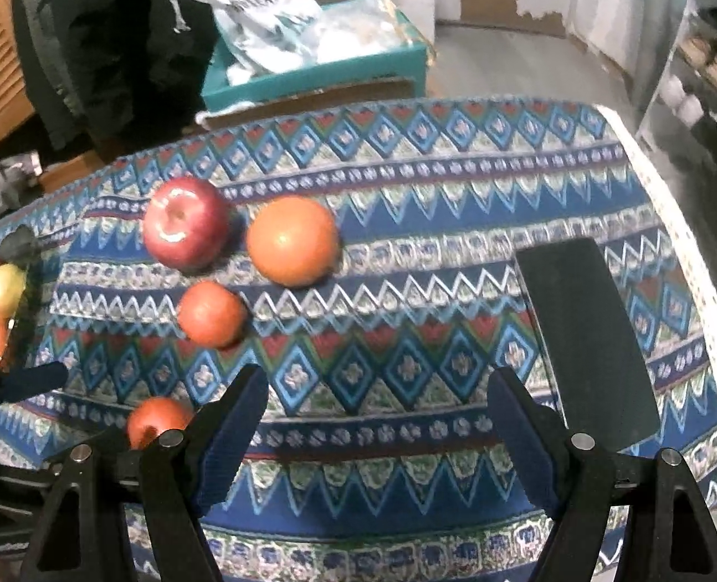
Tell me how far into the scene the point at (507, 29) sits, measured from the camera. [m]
Approx. 1.159 m
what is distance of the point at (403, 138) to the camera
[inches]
Approx. 11.1 in
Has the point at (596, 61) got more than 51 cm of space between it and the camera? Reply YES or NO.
YES
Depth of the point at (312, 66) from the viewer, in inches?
Approx. 15.9 in
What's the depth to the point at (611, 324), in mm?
Approx. 185 mm
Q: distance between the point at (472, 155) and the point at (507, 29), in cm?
Approx. 155.1 cm
